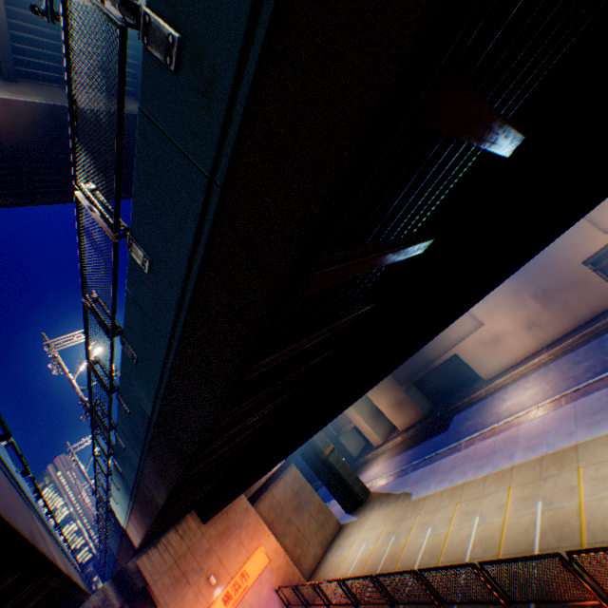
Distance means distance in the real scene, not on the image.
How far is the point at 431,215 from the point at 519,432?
16695 mm

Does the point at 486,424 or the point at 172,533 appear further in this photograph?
the point at 486,424

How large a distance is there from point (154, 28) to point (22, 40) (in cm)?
1409

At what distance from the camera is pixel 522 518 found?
11516mm

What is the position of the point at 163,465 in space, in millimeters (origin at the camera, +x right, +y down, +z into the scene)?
(-3320, 3815, 7203)

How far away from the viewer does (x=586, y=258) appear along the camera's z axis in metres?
20.1

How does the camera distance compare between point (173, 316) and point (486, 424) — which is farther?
point (486, 424)

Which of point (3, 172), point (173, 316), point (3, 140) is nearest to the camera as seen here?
point (173, 316)

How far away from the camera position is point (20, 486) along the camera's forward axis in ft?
15.4

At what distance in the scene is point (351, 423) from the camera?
38.8 meters

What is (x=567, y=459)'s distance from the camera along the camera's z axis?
39.9 feet

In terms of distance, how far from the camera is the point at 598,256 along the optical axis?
21.2m

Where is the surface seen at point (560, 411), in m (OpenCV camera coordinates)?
(12.56, 5.29, 14.91)

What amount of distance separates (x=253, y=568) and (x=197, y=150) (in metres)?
23.2

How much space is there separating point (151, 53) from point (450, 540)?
1853 centimetres

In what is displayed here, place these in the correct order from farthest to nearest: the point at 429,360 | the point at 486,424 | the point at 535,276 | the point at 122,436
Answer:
the point at 429,360 → the point at 535,276 → the point at 486,424 → the point at 122,436

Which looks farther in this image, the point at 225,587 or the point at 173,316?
the point at 225,587

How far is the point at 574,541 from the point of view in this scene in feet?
30.7

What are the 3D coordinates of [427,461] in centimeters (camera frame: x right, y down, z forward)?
(914, 1159, 2241)

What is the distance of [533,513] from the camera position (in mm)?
11328

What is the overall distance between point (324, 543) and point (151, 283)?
26979 millimetres

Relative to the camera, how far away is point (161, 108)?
296 cm

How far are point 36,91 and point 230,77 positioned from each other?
14.8 m
